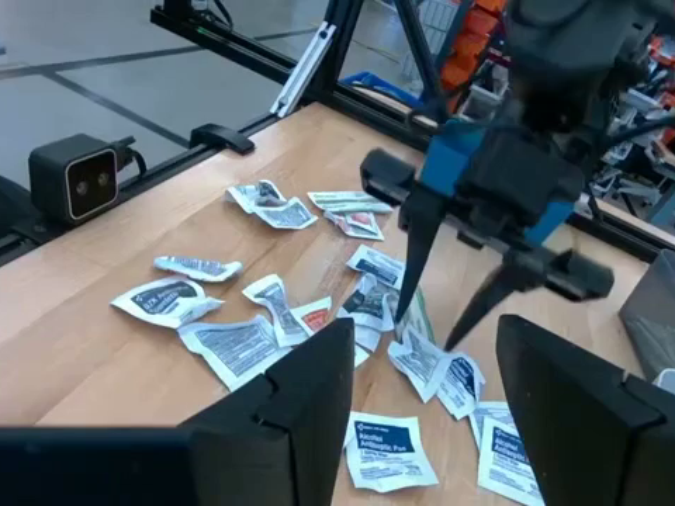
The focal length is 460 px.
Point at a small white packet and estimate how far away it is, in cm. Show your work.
Pixel: (239, 349)
Opposite edges: (206, 361), (263, 318)
Apparent span = sqrt((263 - 206)^2 + (361 - 318)^2) = 71 px
Physical span ≈ 4.7 cm
Depth = focal length * physical span / apparent span = 460 * 4.7 / 71 = 30.5 cm
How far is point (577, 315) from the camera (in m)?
0.474
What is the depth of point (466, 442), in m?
0.294
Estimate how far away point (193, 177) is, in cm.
41.1
